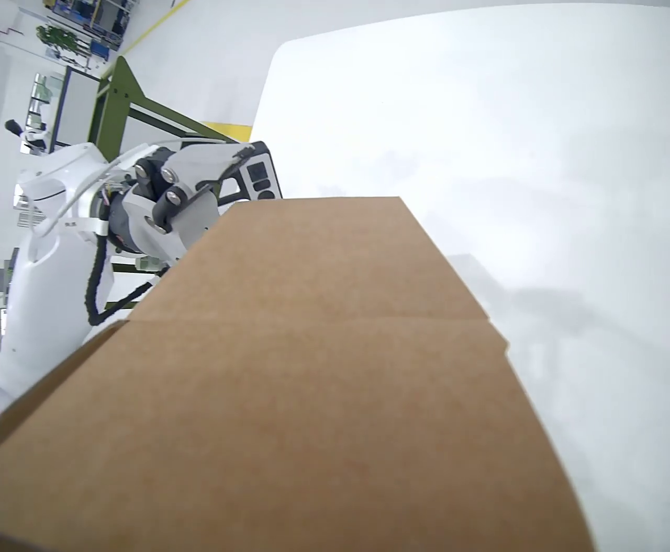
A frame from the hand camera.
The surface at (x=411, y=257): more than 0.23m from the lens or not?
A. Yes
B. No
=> B
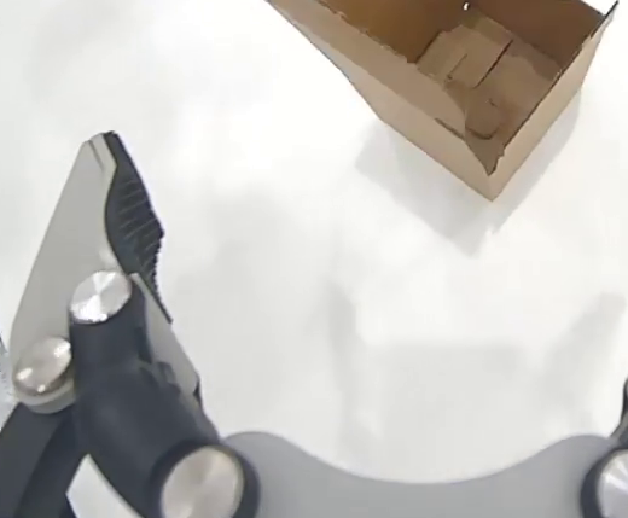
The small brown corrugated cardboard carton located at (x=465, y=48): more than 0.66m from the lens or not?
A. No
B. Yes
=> A
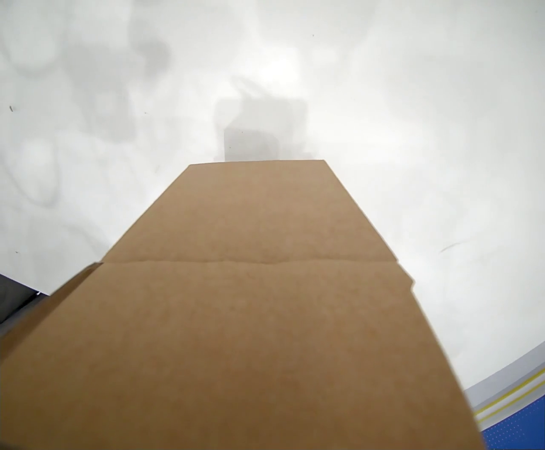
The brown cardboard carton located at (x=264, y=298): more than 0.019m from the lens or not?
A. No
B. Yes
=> B
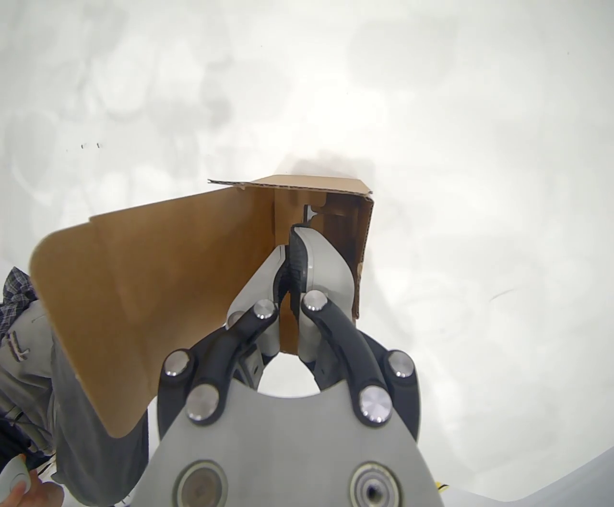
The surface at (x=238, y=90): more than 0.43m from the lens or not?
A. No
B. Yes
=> A
